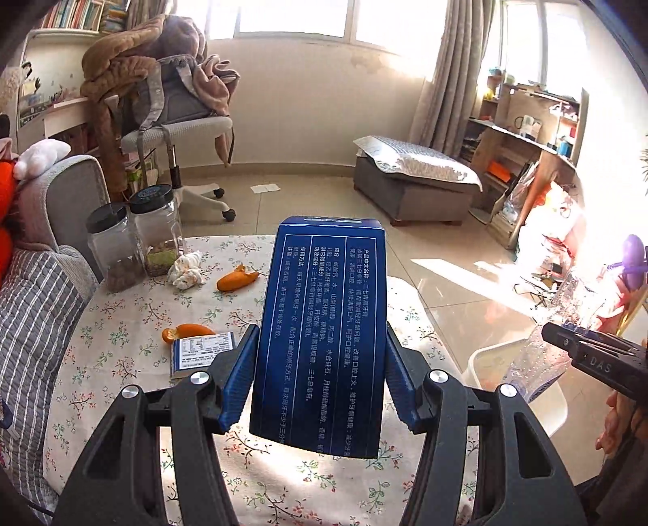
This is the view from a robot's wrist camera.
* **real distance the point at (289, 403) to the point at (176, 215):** 44.8 cm
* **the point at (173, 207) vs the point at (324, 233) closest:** The point at (324, 233)
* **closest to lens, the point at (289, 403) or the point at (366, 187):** The point at (289, 403)
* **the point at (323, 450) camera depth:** 8.2 cm
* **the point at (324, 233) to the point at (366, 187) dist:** 143.0 cm
